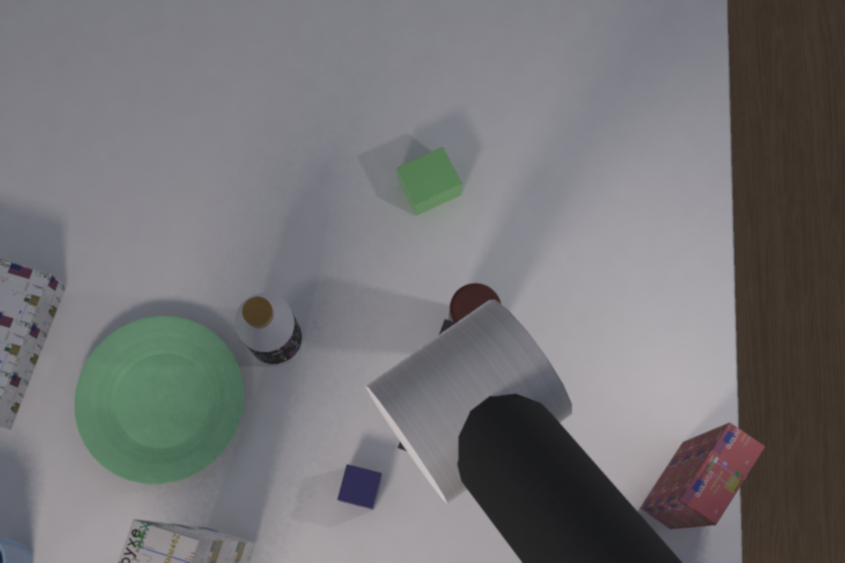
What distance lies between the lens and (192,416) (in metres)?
1.19

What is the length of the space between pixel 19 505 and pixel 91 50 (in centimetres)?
54.1

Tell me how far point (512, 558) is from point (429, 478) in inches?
15.03

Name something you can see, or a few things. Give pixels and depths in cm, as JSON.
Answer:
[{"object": "bottle", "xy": [268, 329], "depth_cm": 108.9}, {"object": "plate", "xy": [158, 399], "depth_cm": 119.7}]

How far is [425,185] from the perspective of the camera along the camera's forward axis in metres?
1.22

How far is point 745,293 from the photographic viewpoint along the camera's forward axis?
2167 millimetres

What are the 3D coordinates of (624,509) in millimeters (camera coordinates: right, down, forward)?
(133, 151, 710)

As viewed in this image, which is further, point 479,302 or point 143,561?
point 479,302

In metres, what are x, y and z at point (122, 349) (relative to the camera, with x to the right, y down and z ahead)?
(-0.334, 0.076, 1.202)

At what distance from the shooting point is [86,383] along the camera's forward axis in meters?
1.19

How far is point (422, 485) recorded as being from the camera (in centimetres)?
117.9

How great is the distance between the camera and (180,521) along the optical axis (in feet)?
3.83

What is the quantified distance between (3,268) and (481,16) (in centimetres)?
62.9

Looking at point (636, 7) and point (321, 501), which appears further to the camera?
point (636, 7)

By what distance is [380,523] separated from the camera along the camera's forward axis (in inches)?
46.01

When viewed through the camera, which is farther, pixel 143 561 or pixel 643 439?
pixel 643 439

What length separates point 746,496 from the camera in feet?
6.79

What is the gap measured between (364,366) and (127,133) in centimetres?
40.0
